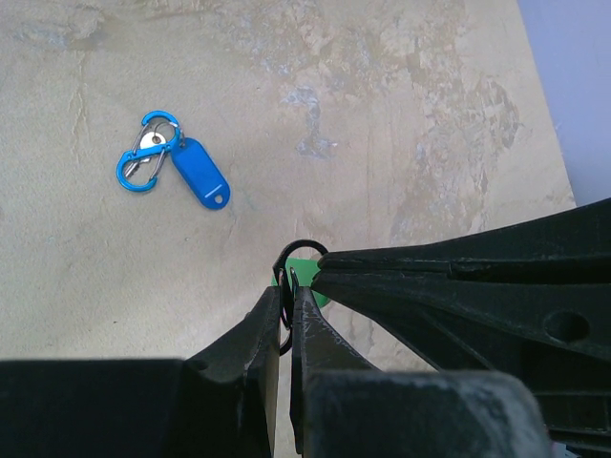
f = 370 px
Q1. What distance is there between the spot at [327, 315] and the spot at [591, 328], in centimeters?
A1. approx 20.6 cm

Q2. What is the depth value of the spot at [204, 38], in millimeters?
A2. About 243 mm from the camera.

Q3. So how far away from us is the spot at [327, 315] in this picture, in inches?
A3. Approximately 11.1 in.

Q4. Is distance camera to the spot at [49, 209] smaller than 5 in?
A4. No.

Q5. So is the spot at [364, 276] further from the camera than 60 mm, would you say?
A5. Yes.

